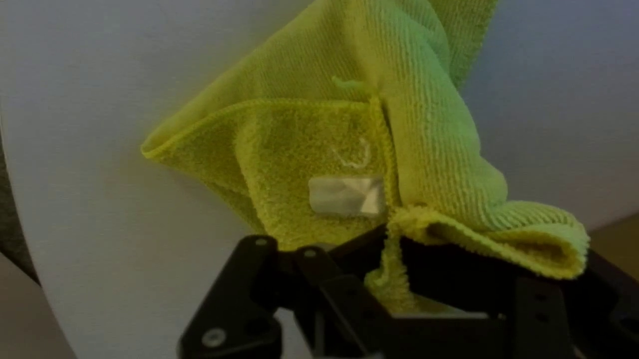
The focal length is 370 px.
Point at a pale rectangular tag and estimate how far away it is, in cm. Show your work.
Location: (347, 196)
Edge pixels: (346, 176), (346, 216)
Size in pixels = 216 − 176 = 40 px
Actual size ≈ 2.0 cm
Distance = focal length × actual size / size in pixels = 370 × 2.0 / 40 = 18.5 cm
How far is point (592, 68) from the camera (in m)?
0.196
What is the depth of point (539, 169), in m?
0.230
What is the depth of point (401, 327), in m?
0.082
